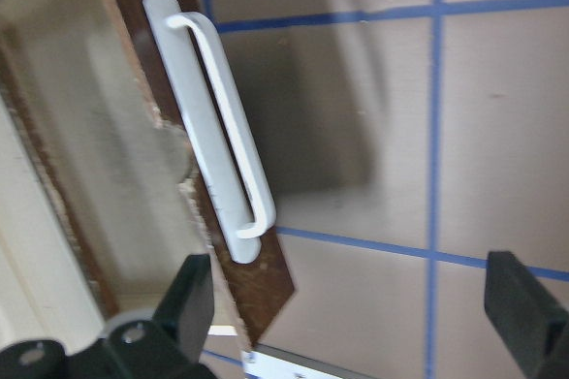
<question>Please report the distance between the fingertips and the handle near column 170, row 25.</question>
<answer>around 216 millimetres</answer>
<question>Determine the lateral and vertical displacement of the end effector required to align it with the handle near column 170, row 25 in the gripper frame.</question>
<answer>111 millimetres to the left and 90 millimetres up</answer>
